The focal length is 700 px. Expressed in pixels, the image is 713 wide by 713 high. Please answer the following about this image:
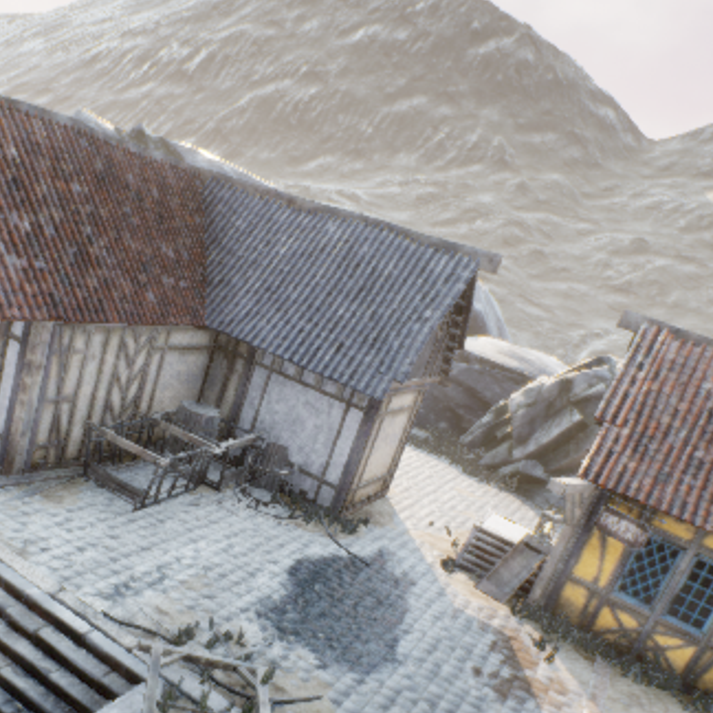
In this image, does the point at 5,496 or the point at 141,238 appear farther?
the point at 141,238

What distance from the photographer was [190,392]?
15.7 m

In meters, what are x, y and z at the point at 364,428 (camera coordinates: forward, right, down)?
(14.64, 0.12, 1.53)

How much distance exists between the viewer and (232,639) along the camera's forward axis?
922 centimetres

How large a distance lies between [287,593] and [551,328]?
162 ft

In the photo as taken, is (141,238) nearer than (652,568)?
No

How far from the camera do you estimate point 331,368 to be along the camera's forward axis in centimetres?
1404

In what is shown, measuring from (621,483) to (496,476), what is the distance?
379 inches

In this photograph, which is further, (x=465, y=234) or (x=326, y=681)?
(x=465, y=234)

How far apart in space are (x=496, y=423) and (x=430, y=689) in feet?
49.6

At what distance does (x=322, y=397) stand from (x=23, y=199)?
22.6 ft

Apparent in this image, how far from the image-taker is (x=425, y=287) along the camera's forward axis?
49.5 feet

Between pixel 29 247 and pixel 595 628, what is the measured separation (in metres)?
12.2

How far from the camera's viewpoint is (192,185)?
1725 cm

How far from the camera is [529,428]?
23.1 m

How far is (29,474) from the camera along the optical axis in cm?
1169

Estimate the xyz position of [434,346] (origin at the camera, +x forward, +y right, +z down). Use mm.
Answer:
(16516, 1696, -134)

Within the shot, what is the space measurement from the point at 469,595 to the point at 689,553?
12.5ft

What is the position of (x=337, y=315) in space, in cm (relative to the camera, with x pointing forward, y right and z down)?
(1486, -44, -77)

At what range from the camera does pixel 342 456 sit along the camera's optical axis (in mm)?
14874

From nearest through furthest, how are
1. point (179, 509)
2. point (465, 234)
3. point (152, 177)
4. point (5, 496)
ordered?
point (5, 496) → point (179, 509) → point (152, 177) → point (465, 234)

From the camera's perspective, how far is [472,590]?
1379 centimetres

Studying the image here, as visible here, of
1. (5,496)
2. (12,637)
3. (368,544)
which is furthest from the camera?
(368,544)
